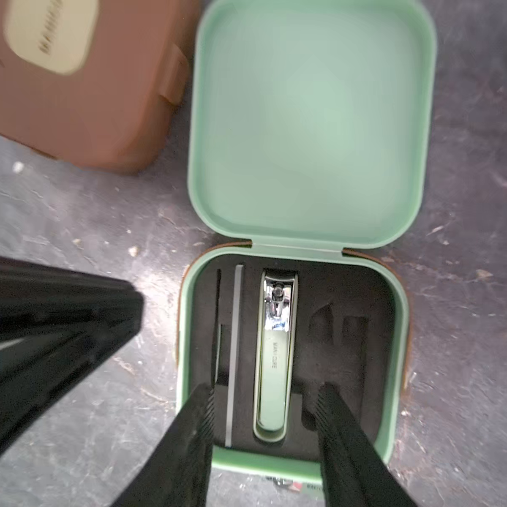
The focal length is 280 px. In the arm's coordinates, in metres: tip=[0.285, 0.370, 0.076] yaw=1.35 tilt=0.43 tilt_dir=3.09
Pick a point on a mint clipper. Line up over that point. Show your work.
Mint clipper: at (275, 351)
Where the gripper would land: (275, 346)
Error right in the picture: about 0.000 m
Error up in the picture: about -0.003 m
Picture right, in the arm's axes = (cos(yaw), sin(yaw)) = (cos(1.35), sin(1.35)) = (0.219, 0.976)
Picture up, in the arm's axes = (-sin(yaw), cos(yaw)) = (-0.976, 0.219)
Move = error right * picture right + error up * picture up = 0.000 * (0.219, 0.976) + (-0.003) * (-0.976, 0.219) = (0.003, -0.001) m
New position = tip + move = (0.285, 0.370) + (0.003, -0.001) = (0.288, 0.369) m
Distance to move = sqrt(0.003^2 + (-0.001)^2) = 0.003 m
Lined up before the move (within 0.02 m)? 0.003 < 0.02, so yes
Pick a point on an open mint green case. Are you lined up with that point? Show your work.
Open mint green case: at (396, 351)
Where the gripper would land: (275, 346)
Error right in the picture: about 0.060 m
Error up in the picture: about 0.001 m
Picture right, in the arm's axes = (cos(yaw), sin(yaw)) = (cos(1.35), sin(1.35)) = (0.219, 0.976)
Picture up, in the arm's axes = (-sin(yaw), cos(yaw)) = (-0.976, 0.219)
Move = error right * picture right + error up * picture up = 0.060 * (0.219, 0.976) + 0.001 * (-0.976, 0.219) = (0.012, 0.059) m
New position = tip + move = (0.285, 0.370) + (0.012, 0.059) = (0.297, 0.429) m
Distance to move = sqrt(0.012^2 + 0.059^2) = 0.060 m
Lined up (within 0.02 m)? 0.060 >= 0.02, so no
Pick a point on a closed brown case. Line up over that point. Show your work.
Closed brown case: at (65, 80)
Where the gripper would land: (275, 346)
Error right in the picture: about -0.093 m
Error up in the picture: about 0.117 m
Picture right, in the arm's axes = (cos(yaw), sin(yaw)) = (cos(1.35), sin(1.35)) = (0.219, 0.976)
Picture up, in the arm's axes = (-sin(yaw), cos(yaw)) = (-0.976, 0.219)
Move = error right * picture right + error up * picture up = -0.093 * (0.219, 0.976) + 0.117 * (-0.976, 0.219) = (-0.135, -0.065) m
New position = tip + move = (0.285, 0.370) + (-0.135, -0.065) = (0.150, 0.305) m
Distance to move = sqrt((-0.135)^2 + (-0.065)^2) = 0.150 m
Lined up before the move (within 0.02 m)? 0.150 >= 0.02, so no
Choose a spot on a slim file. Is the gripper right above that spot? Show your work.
Slim file: at (235, 351)
Where the gripper would land: (275, 346)
Error right in the picture: about -0.021 m
Error up in the picture: about -0.003 m
Picture right, in the arm's axes = (cos(yaw), sin(yaw)) = (cos(1.35), sin(1.35)) = (0.219, 0.976)
Picture up, in the arm's axes = (-sin(yaw), cos(yaw)) = (-0.976, 0.219)
Move = error right * picture right + error up * picture up = -0.021 * (0.219, 0.976) + (-0.003) * (-0.976, 0.219) = (-0.002, -0.021) m
New position = tip + move = (0.285, 0.370) + (-0.002, -0.021) = (0.283, 0.349) m
Distance to move = sqrt((-0.002)^2 + (-0.021)^2) = 0.021 m
Lined up (within 0.02 m)? 0.021 >= 0.02, so no
